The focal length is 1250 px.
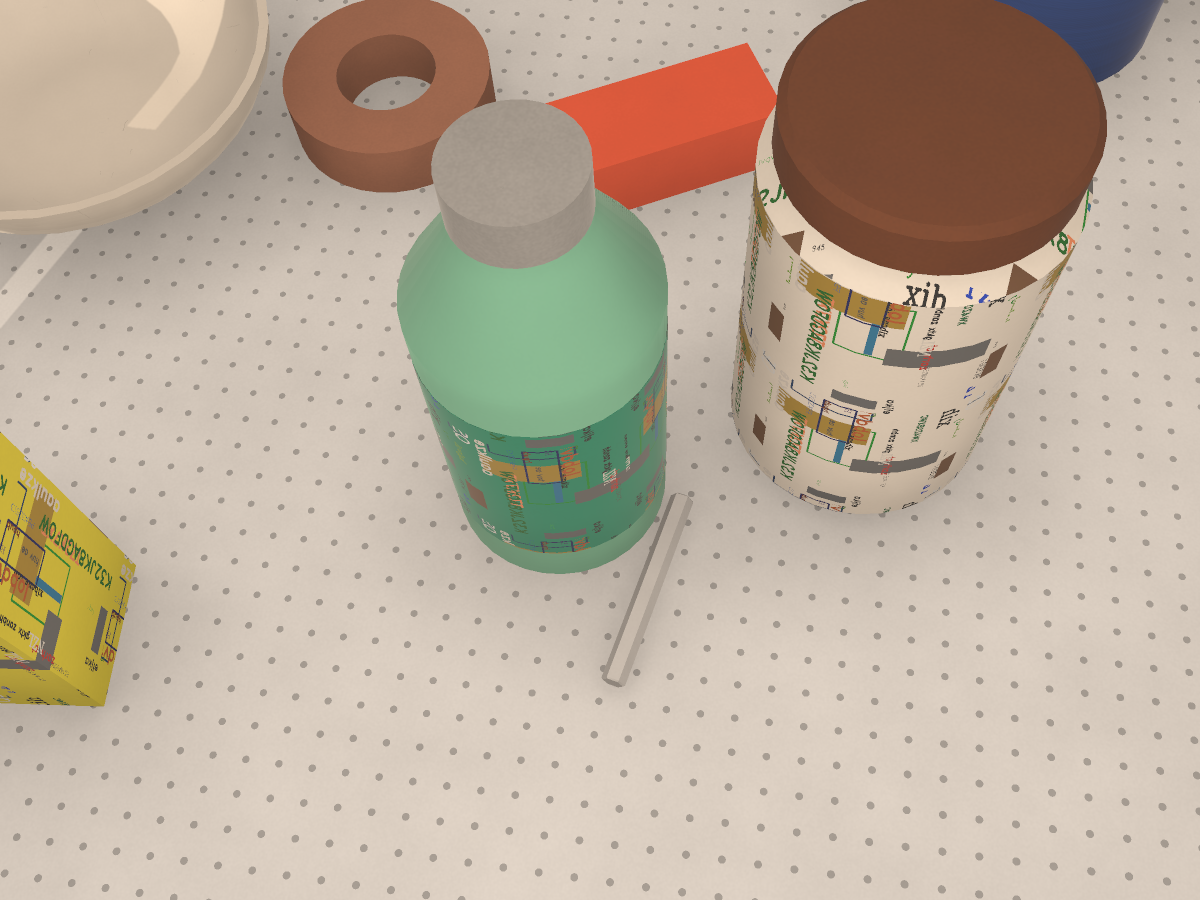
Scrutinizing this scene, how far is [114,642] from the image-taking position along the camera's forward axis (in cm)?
33.2

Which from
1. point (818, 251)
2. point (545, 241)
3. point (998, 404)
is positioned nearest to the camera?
point (545, 241)

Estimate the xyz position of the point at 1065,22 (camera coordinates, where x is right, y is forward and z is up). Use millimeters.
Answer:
(142, 381, 131)

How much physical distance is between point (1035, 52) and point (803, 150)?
0.175 ft

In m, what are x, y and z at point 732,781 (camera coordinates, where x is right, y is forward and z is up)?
(0.033, 0.312, -0.083)

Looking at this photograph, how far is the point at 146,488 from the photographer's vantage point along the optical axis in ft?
1.169

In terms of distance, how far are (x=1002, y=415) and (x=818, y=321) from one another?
11.4 centimetres

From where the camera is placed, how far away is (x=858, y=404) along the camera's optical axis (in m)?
0.286

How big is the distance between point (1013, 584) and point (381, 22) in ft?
0.866

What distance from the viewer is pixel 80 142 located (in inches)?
16.15

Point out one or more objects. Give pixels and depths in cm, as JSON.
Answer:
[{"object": "jar", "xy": [905, 241], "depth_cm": 23.5}, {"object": "bottle", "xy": [539, 341], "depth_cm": 24.7}]

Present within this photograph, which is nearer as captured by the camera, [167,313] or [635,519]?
[635,519]

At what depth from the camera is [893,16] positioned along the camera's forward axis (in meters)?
0.255

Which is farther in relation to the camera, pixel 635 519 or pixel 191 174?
pixel 191 174

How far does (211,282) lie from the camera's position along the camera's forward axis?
1.272ft

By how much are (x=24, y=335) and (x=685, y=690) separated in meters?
0.228

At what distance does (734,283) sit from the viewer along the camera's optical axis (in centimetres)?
37.9

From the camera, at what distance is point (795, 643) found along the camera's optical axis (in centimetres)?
32.8
